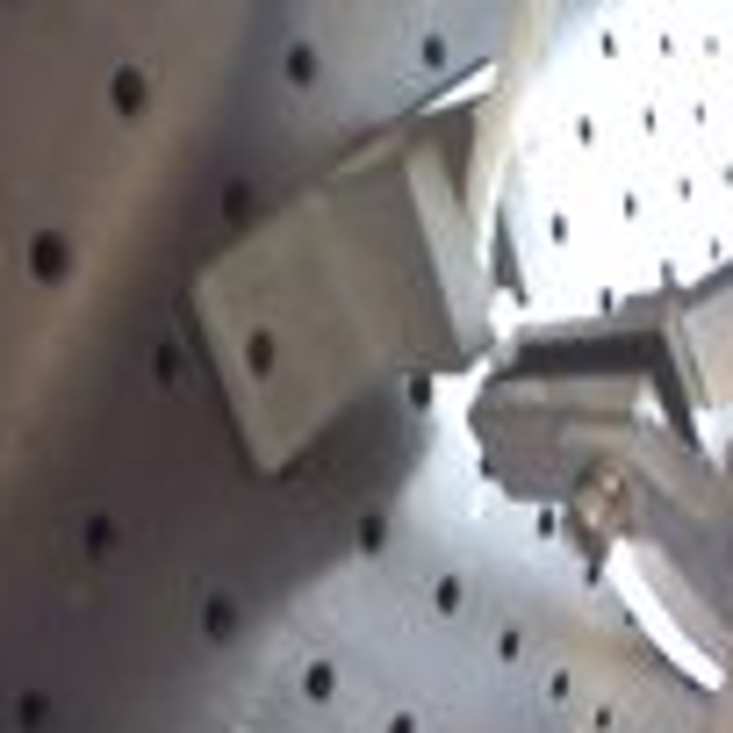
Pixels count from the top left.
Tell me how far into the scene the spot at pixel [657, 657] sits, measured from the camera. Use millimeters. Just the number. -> 223
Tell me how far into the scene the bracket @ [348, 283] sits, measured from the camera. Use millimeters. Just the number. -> 142
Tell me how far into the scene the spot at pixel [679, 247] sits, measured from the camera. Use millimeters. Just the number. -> 226
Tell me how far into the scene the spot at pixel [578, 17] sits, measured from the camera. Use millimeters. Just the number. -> 194
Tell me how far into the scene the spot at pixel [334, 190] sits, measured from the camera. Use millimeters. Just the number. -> 134
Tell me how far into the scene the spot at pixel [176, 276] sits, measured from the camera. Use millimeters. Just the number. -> 125
